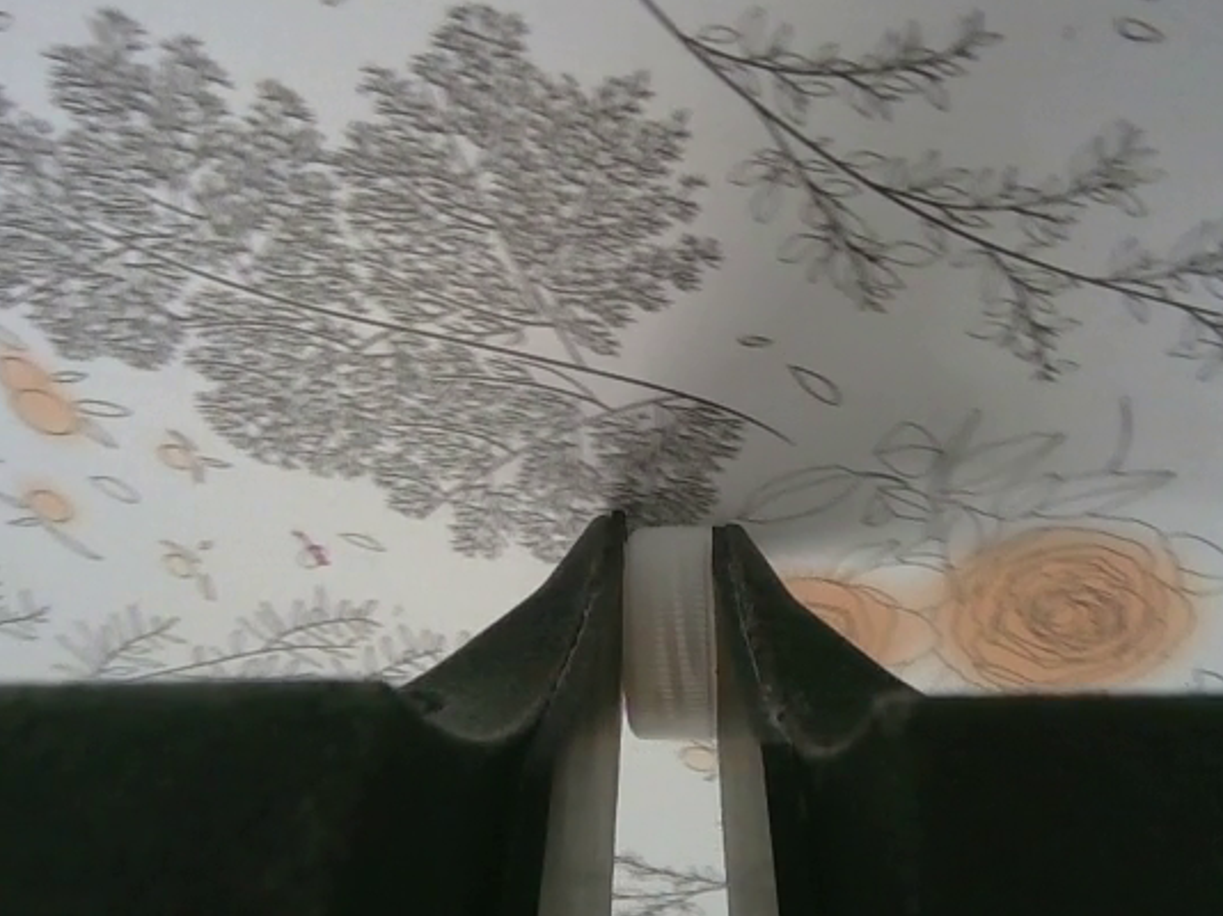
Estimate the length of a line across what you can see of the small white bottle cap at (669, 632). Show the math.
Physical size ≈ 3.4 cm
Endpoints: (669, 527), (669, 738)
Size in the image = 738 - 527 = 211 px
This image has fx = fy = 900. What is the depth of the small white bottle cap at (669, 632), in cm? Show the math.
Distance = focal length × physical size / size in the image = 900 × 3.4 / 211 = 14.5 cm
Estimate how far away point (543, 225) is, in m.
0.124
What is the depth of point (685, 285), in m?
0.126
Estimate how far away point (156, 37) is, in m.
0.118
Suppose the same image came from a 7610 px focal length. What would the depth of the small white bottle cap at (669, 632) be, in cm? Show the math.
Distance = focal length × physical size / size in the image = 7610 × 3.4 / 211 = 122.6 cm
